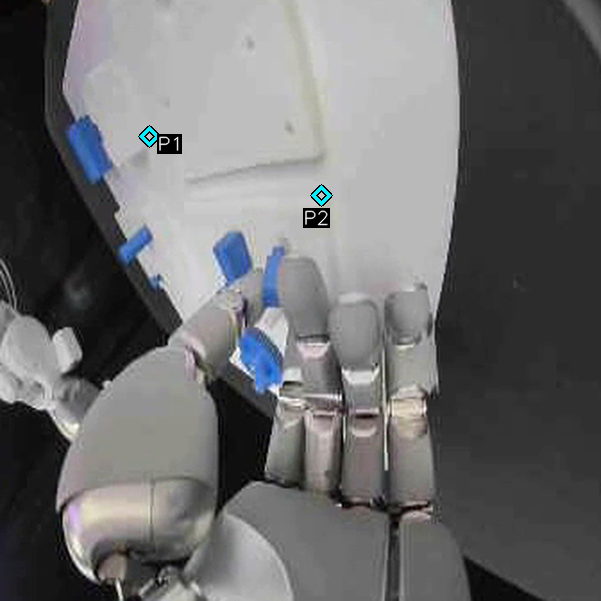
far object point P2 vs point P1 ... Point P1.
